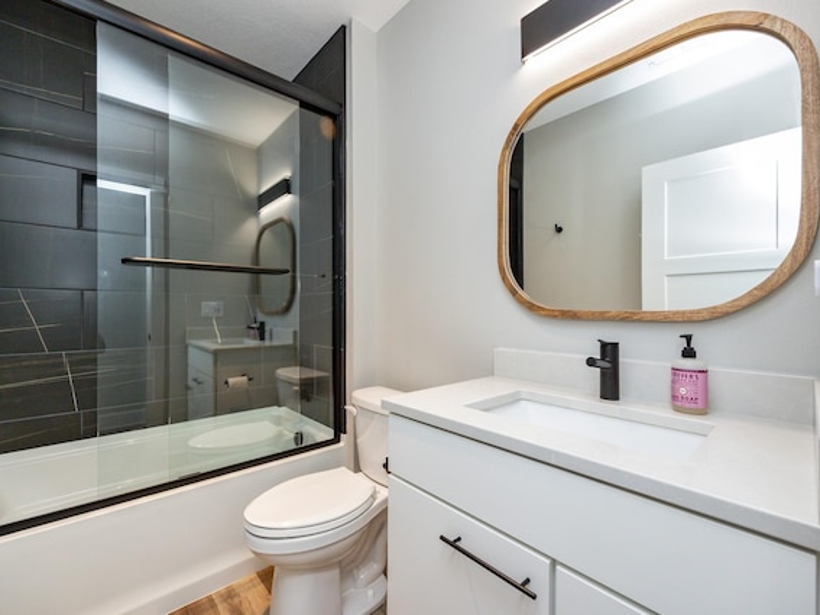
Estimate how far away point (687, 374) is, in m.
0.851
